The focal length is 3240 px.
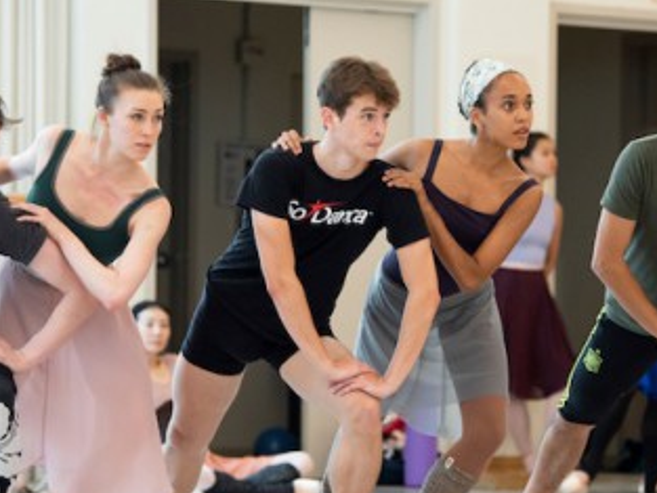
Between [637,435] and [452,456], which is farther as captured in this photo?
[637,435]

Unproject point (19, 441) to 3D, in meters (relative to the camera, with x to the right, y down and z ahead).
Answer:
(-0.79, 0.50, 8.27)

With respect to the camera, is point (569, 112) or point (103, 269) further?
point (569, 112)

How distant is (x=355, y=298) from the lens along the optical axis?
1558cm

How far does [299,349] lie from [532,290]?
23.1 feet

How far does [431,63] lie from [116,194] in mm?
7203

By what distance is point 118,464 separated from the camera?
8566 millimetres

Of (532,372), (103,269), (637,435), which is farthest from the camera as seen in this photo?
(637,435)

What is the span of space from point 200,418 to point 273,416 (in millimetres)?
10652

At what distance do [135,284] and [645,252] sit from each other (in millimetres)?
1471

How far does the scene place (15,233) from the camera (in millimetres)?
8143

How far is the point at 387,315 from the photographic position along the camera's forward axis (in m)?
8.87

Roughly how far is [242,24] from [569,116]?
2079 millimetres

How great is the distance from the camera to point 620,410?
48.7 ft

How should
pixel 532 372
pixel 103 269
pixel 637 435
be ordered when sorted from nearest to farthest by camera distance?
pixel 103 269 < pixel 532 372 < pixel 637 435

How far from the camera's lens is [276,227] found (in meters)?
8.16

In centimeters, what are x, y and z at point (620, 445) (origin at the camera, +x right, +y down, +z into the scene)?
(167, 114, 1855)

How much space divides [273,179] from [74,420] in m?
0.95

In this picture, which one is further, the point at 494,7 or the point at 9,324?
the point at 494,7

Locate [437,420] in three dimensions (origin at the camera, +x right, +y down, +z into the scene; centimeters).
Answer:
(31, 49, 905)

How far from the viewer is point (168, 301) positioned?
1927 centimetres

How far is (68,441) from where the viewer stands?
340 inches

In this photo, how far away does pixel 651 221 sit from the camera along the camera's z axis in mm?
8666
